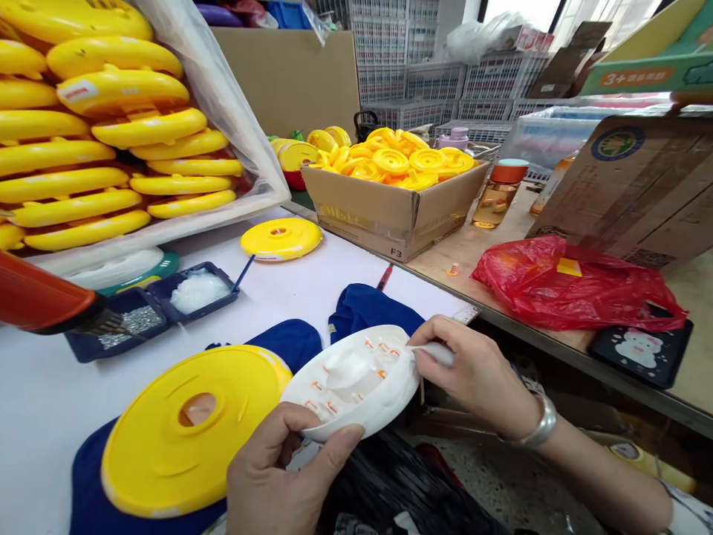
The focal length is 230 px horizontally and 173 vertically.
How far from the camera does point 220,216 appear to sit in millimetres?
515

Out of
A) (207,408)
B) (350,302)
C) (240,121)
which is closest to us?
(207,408)

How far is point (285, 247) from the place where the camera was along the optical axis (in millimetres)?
527

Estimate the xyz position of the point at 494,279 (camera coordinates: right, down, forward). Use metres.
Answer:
(0.216, 0.024, 0.352)

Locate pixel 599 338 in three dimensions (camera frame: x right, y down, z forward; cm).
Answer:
(33.5, 13.0, 30.1)

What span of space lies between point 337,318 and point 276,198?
1.378 feet

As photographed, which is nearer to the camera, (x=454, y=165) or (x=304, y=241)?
(x=454, y=165)

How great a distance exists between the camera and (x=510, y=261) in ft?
1.205

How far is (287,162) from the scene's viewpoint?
2.546ft

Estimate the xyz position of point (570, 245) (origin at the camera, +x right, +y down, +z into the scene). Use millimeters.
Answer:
(425, -57, 437)

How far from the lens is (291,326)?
39.3cm

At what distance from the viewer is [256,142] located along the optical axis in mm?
508

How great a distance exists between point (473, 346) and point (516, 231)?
21.09 inches

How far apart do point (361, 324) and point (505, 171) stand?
0.487 m

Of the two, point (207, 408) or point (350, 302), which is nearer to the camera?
point (207, 408)

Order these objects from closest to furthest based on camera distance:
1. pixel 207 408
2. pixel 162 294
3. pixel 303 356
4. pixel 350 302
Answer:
1. pixel 207 408
2. pixel 303 356
3. pixel 350 302
4. pixel 162 294

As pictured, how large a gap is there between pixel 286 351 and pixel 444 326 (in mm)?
250

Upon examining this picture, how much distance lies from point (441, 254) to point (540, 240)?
6.99 inches

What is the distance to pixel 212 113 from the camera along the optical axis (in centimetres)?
46.4

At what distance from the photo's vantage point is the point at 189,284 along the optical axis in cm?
44.5

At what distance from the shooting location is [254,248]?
1.720 ft

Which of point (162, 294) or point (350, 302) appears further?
point (162, 294)

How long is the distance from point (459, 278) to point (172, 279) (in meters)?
0.534
